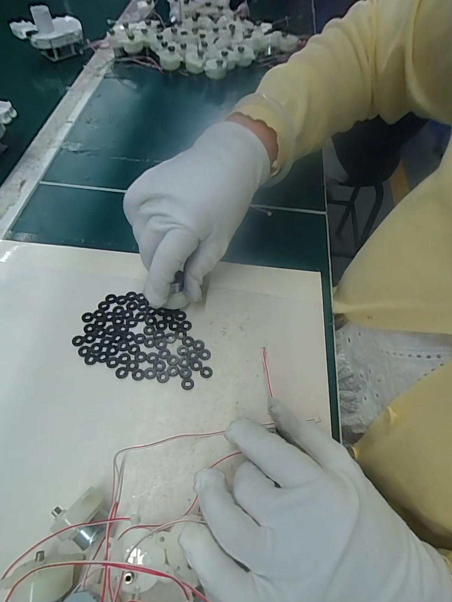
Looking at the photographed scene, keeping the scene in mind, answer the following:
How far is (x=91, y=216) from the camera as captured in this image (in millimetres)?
363

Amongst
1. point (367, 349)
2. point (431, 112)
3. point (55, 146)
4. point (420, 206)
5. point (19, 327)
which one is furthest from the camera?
point (55, 146)

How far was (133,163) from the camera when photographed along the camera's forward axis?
1.379 ft

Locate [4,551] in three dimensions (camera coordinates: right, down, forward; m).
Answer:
(-0.148, 0.167, 0.159)

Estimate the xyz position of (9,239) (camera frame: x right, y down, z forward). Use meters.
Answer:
(-0.234, -0.058, 0.329)

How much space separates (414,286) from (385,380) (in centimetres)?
6.8

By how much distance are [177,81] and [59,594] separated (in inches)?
25.19

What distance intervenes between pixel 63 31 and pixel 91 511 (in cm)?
70.8

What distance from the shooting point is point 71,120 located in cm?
47.0

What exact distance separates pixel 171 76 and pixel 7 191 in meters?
0.326

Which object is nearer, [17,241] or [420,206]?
[420,206]

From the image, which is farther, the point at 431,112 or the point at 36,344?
the point at 431,112

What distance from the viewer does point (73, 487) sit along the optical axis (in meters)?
0.188

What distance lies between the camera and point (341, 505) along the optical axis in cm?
13.9

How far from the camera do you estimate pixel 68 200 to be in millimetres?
376

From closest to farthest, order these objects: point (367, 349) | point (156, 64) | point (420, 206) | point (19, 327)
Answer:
1. point (420, 206)
2. point (367, 349)
3. point (19, 327)
4. point (156, 64)

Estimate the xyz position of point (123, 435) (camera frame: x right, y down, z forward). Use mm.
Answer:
(-81, 109, 212)

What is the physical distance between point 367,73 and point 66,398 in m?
0.397

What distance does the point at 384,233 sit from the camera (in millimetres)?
244

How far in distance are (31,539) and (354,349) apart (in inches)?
11.16

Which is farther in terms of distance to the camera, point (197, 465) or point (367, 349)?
point (367, 349)

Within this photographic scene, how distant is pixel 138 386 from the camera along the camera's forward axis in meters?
0.236

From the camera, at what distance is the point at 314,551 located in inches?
5.05
